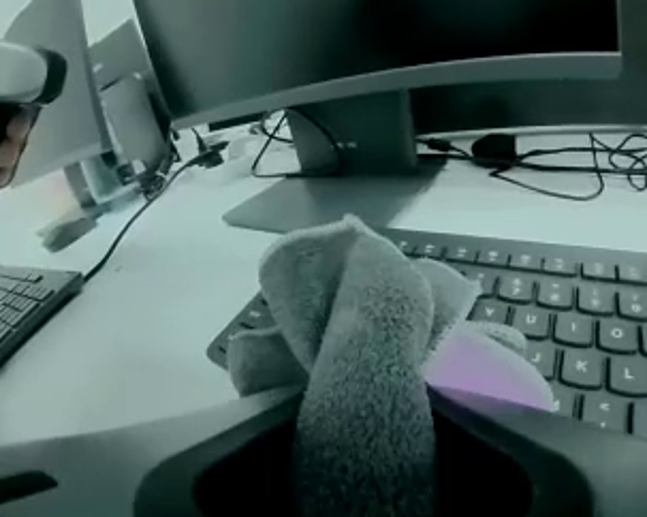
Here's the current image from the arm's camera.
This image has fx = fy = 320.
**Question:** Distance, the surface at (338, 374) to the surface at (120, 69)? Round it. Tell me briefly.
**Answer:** 44 inches or so.

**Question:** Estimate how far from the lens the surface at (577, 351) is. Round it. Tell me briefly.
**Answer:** Depth: 4 inches.

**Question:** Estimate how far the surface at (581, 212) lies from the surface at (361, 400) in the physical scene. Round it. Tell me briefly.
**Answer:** Just about 10 inches.

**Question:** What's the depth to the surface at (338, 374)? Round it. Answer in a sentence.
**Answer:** Its depth is about 3 inches.

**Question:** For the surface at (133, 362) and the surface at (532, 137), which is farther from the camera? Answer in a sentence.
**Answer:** My answer is the surface at (532, 137).

